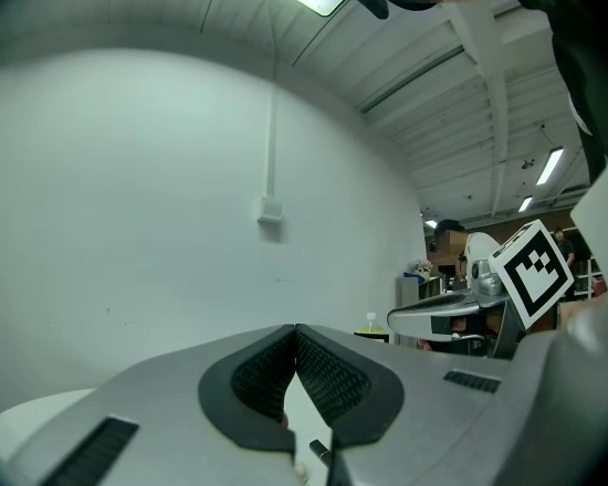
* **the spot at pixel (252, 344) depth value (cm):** 7.6
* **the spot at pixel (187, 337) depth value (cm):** 41.8
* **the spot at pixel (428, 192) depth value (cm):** 292.9
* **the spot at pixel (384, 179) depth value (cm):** 137.3
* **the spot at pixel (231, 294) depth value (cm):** 52.9
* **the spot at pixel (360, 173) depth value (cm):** 113.9
